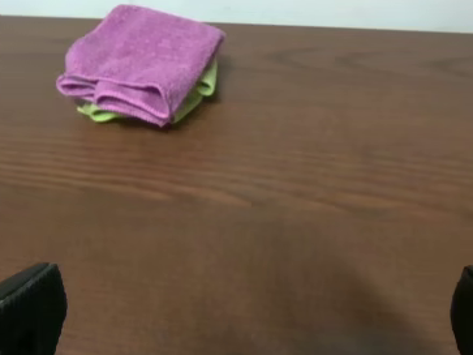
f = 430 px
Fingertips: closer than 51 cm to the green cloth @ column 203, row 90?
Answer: yes
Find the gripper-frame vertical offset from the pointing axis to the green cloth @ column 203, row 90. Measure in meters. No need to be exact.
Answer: down by 0.07
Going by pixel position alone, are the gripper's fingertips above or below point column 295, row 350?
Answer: above
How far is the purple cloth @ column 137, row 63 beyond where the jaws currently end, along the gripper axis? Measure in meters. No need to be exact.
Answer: 0.31
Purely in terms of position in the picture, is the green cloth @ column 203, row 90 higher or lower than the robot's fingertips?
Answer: higher
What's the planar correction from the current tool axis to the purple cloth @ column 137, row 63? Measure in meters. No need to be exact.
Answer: left by 0.11, down by 0.04
